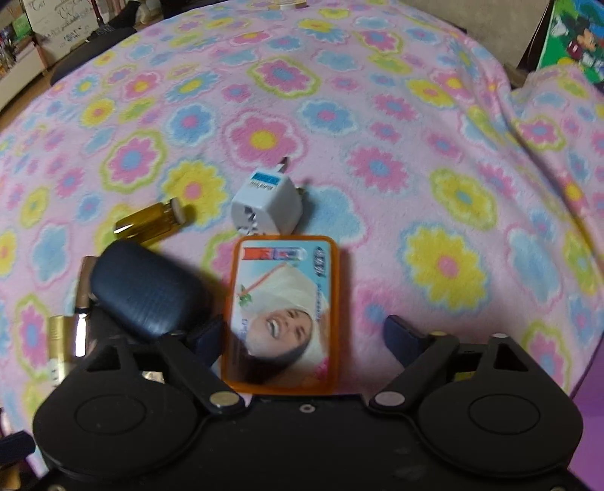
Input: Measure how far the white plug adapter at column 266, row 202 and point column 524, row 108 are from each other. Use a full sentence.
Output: The 3D distance between the white plug adapter at column 266, row 202 and point column 524, row 108 comes to 40.0 cm.
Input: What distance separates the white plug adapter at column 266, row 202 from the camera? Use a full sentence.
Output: The white plug adapter at column 266, row 202 has a depth from the camera of 14.7 cm.
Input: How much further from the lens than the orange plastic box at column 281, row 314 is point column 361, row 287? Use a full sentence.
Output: The difference in camera distance, point column 361, row 287 minus the orange plastic box at column 281, row 314, is 4.2 cm.
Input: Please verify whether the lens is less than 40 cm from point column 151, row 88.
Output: yes
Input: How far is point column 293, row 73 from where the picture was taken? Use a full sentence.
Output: The range from the camera to point column 293, row 73 is 25.2 cm.
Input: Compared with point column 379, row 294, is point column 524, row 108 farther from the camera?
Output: yes
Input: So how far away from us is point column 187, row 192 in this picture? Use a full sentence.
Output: Point column 187, row 192 has a depth from the camera of 19.5 cm.
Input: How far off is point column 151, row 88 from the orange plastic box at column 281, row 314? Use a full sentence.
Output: The orange plastic box at column 281, row 314 and point column 151, row 88 sit about 33.5 cm from each other.
